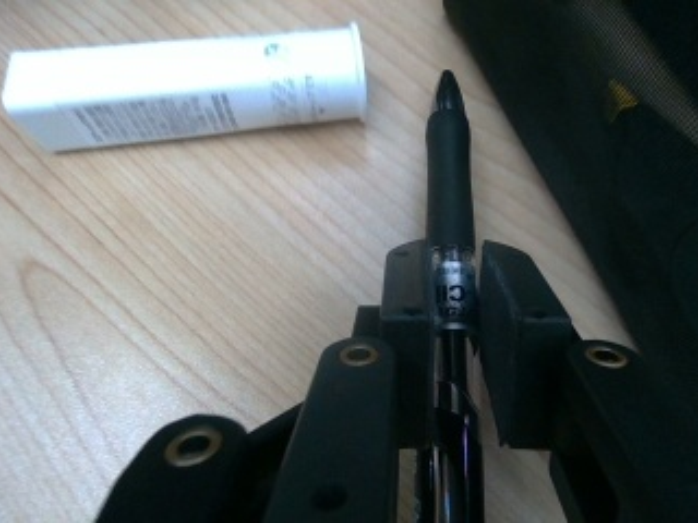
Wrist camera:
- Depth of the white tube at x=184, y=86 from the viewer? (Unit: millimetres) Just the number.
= 120
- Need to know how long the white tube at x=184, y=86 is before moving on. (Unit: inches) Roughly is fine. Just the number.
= 3
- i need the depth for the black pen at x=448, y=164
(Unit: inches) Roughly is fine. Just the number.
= 4
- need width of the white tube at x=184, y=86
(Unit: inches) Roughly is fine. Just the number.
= 1
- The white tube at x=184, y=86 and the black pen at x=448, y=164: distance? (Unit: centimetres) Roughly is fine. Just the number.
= 7
